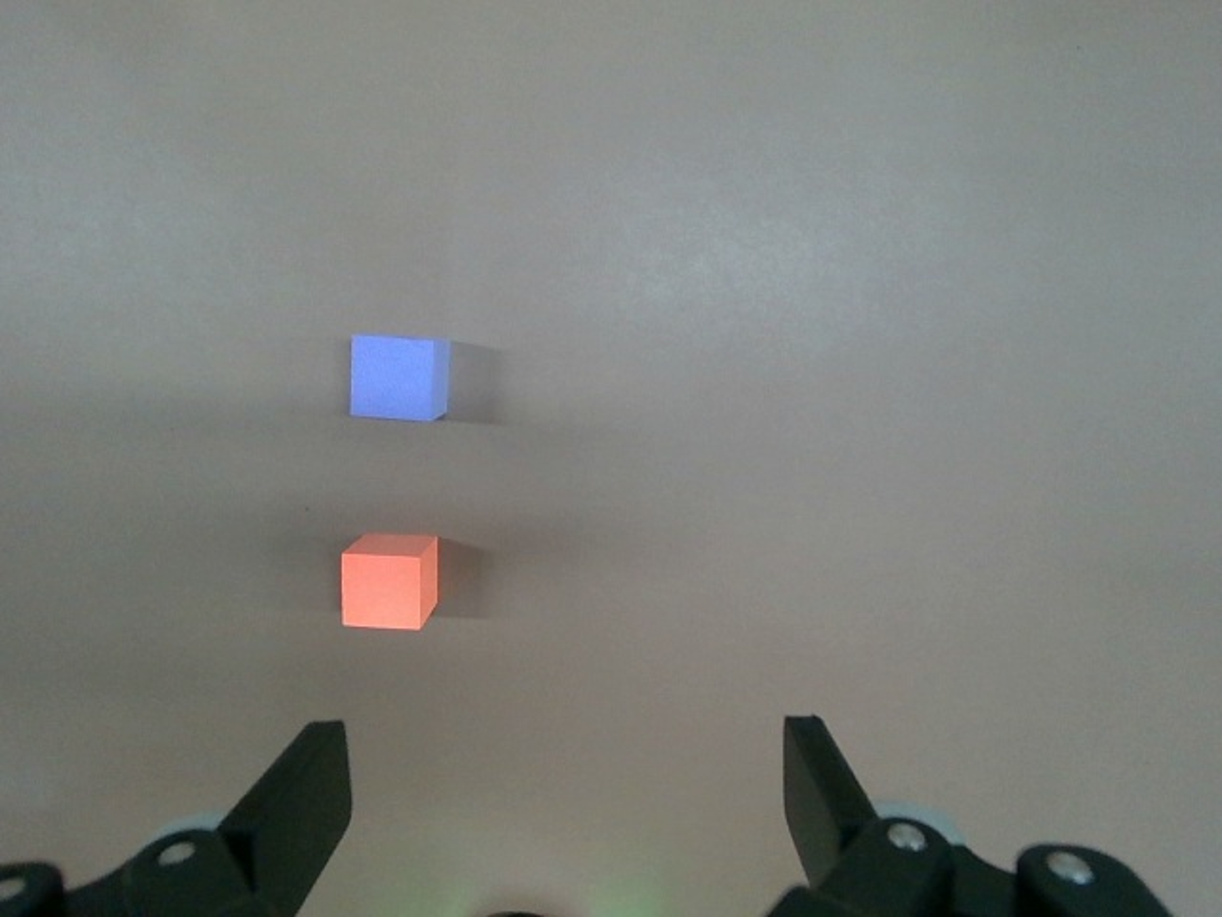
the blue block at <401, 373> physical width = 70 mm
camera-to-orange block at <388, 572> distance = 576 mm
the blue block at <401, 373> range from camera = 546 mm
